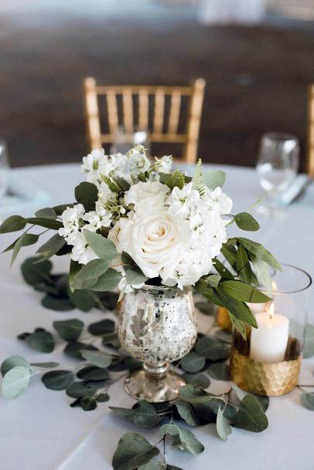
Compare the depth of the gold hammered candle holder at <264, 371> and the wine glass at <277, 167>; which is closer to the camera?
the gold hammered candle holder
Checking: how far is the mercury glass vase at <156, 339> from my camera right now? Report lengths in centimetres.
133.6cm
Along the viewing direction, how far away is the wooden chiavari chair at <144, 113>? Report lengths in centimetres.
282.6cm
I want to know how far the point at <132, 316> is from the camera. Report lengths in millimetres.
1338mm
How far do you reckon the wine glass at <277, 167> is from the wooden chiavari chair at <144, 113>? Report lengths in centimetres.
87.7cm
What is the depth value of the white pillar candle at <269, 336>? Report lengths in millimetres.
1390mm
